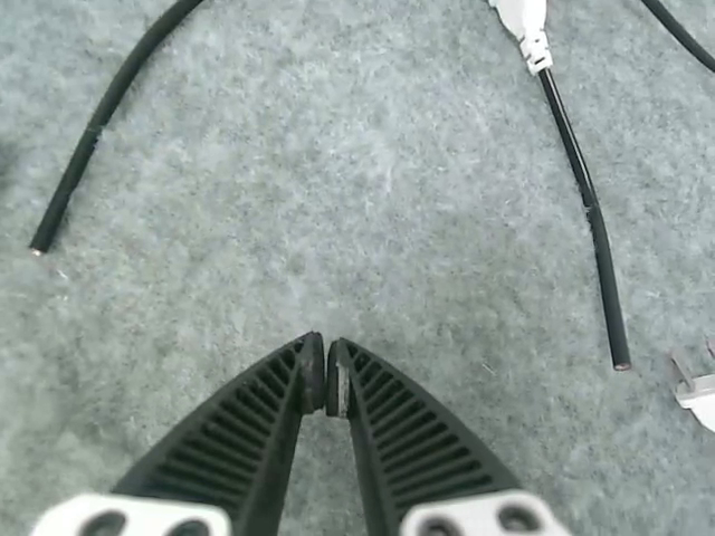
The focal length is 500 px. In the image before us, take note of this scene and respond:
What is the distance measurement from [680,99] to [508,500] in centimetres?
23.0

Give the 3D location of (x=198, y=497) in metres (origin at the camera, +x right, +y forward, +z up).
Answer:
(-0.027, 0.080, -0.036)

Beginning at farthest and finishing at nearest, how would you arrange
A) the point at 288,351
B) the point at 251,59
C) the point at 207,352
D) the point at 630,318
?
1. the point at 630,318
2. the point at 251,59
3. the point at 207,352
4. the point at 288,351

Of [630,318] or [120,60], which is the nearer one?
[120,60]

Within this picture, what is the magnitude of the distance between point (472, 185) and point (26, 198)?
0.464ft

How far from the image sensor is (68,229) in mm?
141

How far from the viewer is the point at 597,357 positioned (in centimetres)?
18.5

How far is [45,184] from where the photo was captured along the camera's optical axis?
0.142 metres

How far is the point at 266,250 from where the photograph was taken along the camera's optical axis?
0.157 metres

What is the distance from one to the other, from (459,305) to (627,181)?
99 mm

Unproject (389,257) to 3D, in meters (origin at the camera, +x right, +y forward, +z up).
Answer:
(0.007, 0.169, 0.004)

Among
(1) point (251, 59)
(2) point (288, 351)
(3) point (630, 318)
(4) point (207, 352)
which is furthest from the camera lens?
(3) point (630, 318)

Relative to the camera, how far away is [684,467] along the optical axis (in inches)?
7.24

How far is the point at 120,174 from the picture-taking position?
14.9 cm

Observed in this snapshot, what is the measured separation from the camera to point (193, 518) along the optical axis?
0.071m

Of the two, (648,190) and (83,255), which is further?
(648,190)

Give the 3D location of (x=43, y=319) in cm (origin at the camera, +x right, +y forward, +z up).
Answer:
(-8.6, 13.4, -1.4)

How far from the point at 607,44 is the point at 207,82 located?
0.177 metres

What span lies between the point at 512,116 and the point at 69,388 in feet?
0.580

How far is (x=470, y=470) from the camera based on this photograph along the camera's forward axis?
0.087 meters

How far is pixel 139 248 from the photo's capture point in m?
0.146

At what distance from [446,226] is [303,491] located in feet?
0.320
